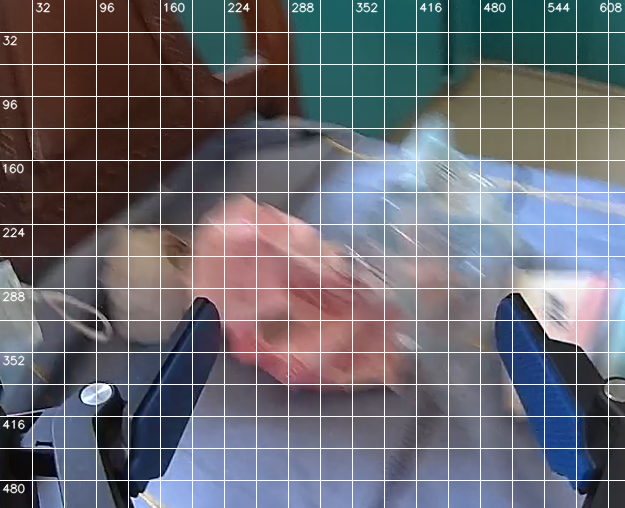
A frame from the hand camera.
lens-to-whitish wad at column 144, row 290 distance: 0.231 m
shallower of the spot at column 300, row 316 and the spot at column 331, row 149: The spot at column 300, row 316
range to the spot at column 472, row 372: 0.215 m
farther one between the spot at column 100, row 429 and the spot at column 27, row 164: The spot at column 27, row 164
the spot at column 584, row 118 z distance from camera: 1.219 m
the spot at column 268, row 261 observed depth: 0.191 m
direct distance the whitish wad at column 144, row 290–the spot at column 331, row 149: 0.232 m
